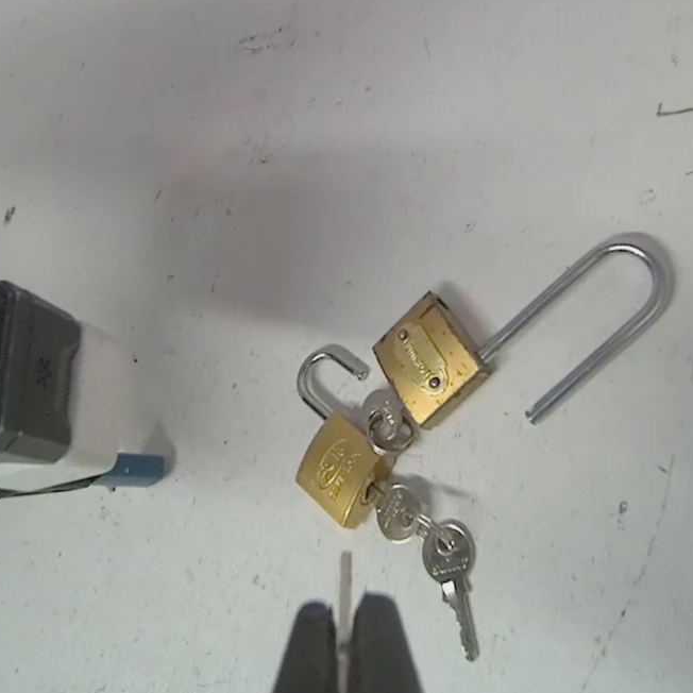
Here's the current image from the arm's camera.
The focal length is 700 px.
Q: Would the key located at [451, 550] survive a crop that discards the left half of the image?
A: Yes
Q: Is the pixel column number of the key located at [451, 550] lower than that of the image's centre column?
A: No
